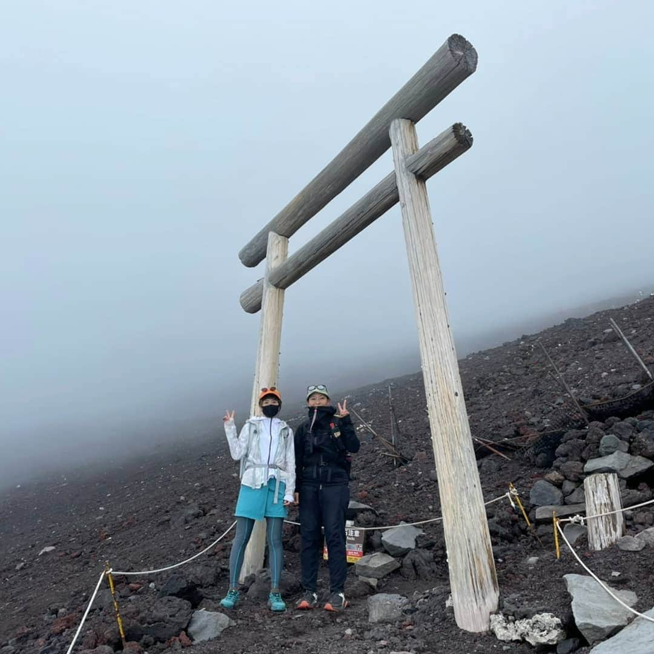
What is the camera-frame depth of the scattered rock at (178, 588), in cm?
478.1
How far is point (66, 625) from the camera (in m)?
5.031
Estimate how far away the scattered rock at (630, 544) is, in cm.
403.1
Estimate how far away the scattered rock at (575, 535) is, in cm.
459.4
